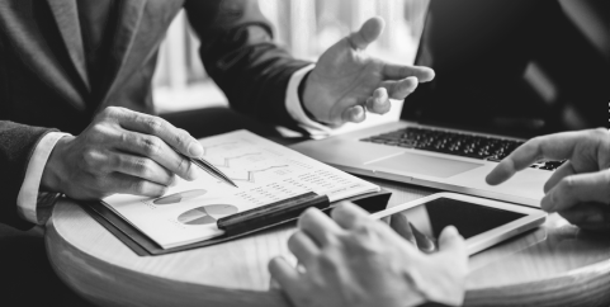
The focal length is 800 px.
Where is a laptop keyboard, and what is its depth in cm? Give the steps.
Position in the image: (454, 145)
Endpoints: (360, 140), (561, 163)
Span in pixels = √((561 - 360)² + (163 - 140)²) = 202 px
Actual span ≈ 26.4 cm
Depth = focal length × actual span / span in pixels = 800 × 26.4 / 202 = 104.6 cm
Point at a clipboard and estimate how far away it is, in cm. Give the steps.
Position in the image: (155, 250)
Endpoints: (104, 227), (386, 204)
Span in pixels = √((386 - 104)² + (227 - 204)²) = 283 px
Actual span ≈ 27.7 cm
Depth = focal length × actual span / span in pixels = 800 × 27.7 / 283 = 78.3 cm
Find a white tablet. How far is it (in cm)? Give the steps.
Position in the image: (463, 217)
Endpoints: (372, 216), (544, 220)
Span in pixels = √((544 - 372)² + (220 - 216)²) = 172 px
Actual span ≈ 16.4 cm
Depth = focal length × actual span / span in pixels = 800 × 16.4 / 172 = 76.3 cm
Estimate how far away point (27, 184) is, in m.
0.885
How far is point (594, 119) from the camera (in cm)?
105.3
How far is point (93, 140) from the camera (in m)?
0.863
